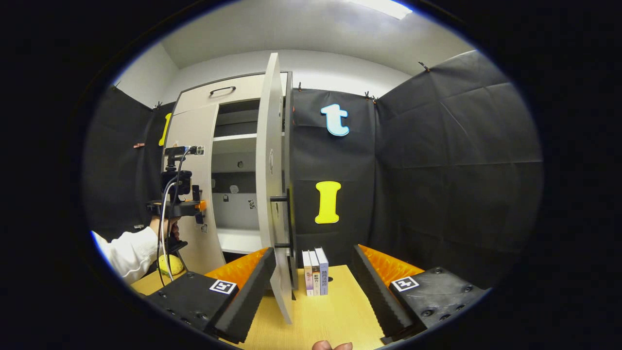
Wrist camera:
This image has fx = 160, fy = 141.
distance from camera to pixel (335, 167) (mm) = 302
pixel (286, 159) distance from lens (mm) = 141
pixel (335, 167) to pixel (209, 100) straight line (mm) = 250
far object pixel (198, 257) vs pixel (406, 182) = pixel (406, 182)
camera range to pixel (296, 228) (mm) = 287
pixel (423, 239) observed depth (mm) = 169
